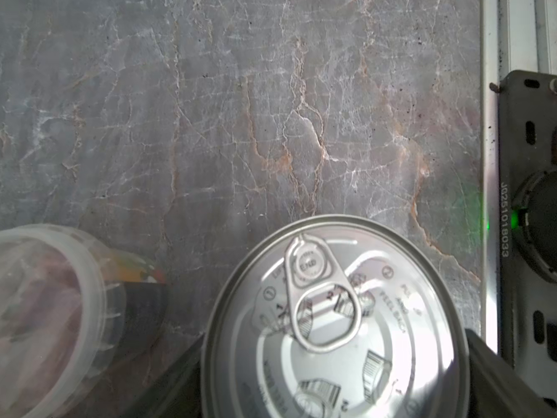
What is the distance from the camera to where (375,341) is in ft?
0.245

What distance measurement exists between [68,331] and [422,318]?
12.7 cm

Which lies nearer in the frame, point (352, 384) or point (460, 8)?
point (352, 384)

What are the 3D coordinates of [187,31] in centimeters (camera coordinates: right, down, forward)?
(-6.5, -12.3, 21.6)

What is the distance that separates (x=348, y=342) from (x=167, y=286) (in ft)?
0.444

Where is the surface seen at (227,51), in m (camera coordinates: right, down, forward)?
(-0.035, -0.107, 0.208)

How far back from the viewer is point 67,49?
0.227 metres

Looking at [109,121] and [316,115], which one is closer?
[316,115]

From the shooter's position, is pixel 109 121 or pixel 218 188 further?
pixel 109 121

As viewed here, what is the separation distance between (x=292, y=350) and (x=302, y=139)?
0.135 meters

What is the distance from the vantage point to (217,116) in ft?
0.654

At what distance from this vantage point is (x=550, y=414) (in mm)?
53

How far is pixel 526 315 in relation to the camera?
13.6 centimetres

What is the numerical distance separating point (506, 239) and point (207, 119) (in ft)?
0.669

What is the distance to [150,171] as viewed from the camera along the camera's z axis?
19.9 centimetres

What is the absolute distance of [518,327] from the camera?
136 millimetres

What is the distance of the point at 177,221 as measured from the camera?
19.0 centimetres

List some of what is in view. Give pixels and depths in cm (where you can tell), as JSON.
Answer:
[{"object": "silver pull-tab tin", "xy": [331, 337], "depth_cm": 7.6}, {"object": "clear tub", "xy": [11, 337]}]
